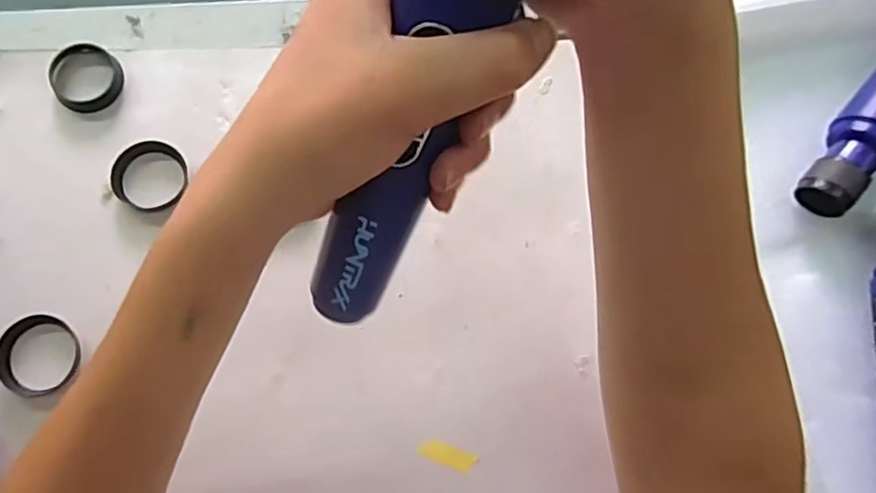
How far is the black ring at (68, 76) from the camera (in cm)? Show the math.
Endpoints: (48, 78), (124, 78)
Real span: about 4.8 cm
Span in the image = 124 - 48 = 76 px
Focal length: about 630 px
Depth = focal length * real span / span in the image = 630 * 4.8 / 76 = 39.8 cm
